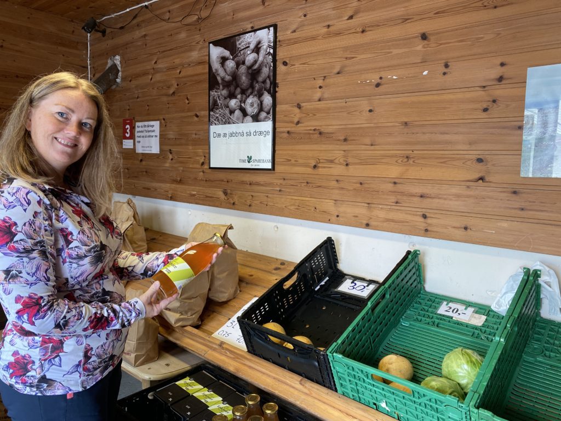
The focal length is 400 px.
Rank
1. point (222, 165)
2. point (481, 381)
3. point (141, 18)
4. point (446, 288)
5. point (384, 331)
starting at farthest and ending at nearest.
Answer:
1. point (141, 18)
2. point (222, 165)
3. point (446, 288)
4. point (384, 331)
5. point (481, 381)

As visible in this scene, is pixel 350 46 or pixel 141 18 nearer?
pixel 350 46

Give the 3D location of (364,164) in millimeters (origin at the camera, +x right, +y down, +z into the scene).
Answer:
(402, -219, 1891)

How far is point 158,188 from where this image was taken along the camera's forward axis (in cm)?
304

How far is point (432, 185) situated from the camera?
170 centimetres

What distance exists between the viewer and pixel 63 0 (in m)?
3.05

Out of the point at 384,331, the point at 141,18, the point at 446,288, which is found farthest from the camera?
the point at 141,18

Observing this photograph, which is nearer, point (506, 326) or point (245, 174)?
point (506, 326)

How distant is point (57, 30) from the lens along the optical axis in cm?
340

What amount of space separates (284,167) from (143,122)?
150cm

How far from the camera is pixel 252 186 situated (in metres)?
2.40

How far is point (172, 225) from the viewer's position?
297 centimetres

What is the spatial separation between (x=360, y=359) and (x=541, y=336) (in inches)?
26.6

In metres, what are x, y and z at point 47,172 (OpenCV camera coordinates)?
(-0.65, -0.11, 1.11)

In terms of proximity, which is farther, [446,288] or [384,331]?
[446,288]

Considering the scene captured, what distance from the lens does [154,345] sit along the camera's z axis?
1.77 metres

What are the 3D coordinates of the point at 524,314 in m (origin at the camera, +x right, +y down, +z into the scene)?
(0.82, 0.35, 1.32)

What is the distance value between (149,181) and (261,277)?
4.93 ft

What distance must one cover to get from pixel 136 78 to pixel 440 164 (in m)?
2.52

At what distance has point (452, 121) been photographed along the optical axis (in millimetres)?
1616

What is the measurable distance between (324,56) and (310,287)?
1141mm

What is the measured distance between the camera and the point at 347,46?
74.9 inches

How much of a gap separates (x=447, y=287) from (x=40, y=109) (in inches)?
64.8
